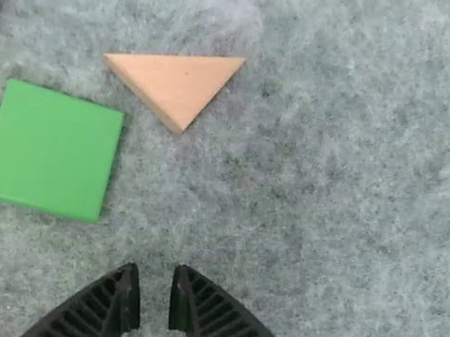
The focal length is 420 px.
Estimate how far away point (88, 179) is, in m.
0.123
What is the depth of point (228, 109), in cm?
14.4
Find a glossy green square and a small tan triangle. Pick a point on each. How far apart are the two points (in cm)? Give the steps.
Glossy green square: pixel (51, 150), depth ≈ 12.0 cm
Small tan triangle: pixel (177, 84), depth ≈ 13.3 cm
Gap across the image ≈ 4.2 cm
Depth gap = 13.3 - 12.0 = 1.3 cm
Distance = √(gap across the image² + depth gap²) = √(4.2² + 1.3²) = 4.4 cm
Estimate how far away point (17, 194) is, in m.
0.117
